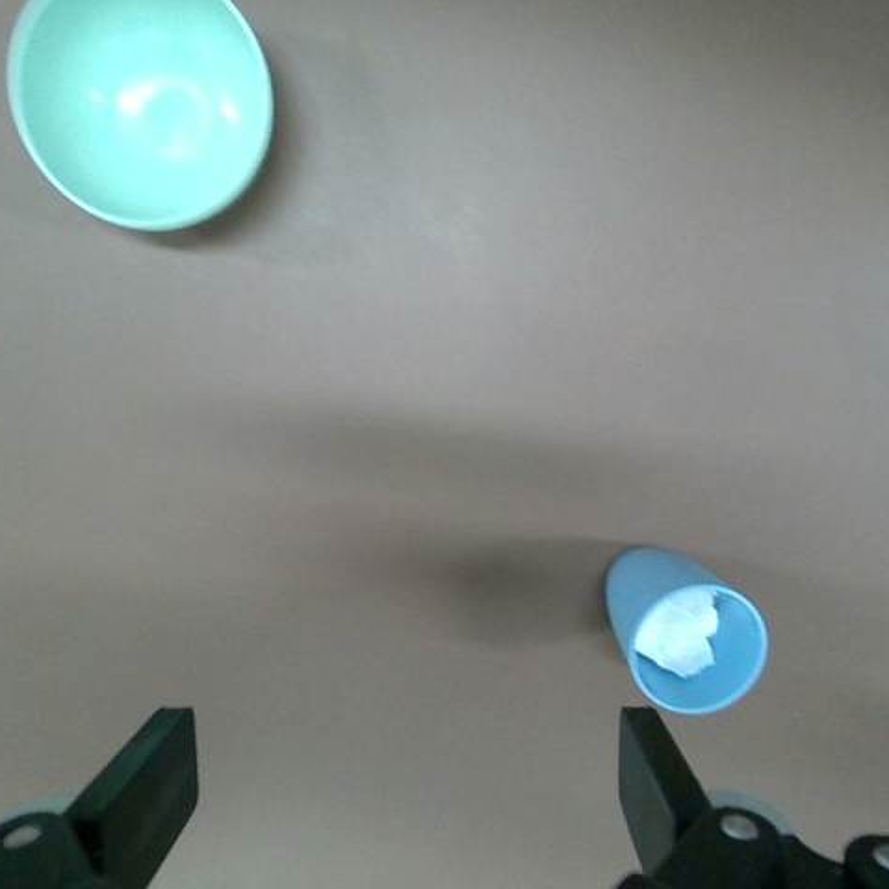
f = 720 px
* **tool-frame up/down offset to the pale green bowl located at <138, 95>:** 246mm up
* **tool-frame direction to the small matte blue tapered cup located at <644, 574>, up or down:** down
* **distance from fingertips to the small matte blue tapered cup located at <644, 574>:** 313mm
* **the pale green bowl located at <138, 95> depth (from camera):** 415mm
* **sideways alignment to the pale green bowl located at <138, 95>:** 174mm left
